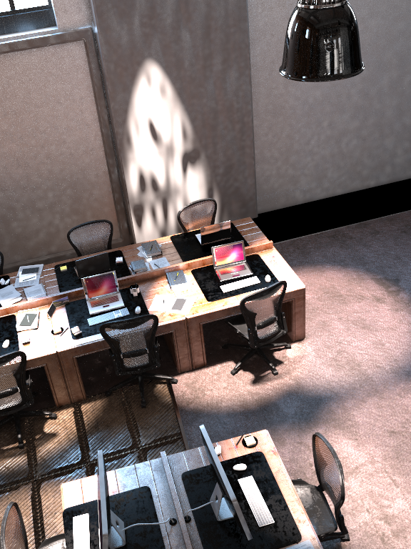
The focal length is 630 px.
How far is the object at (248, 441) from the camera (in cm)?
520.5
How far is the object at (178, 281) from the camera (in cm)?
720.1
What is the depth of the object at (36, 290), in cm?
731.3
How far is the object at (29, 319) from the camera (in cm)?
686.4
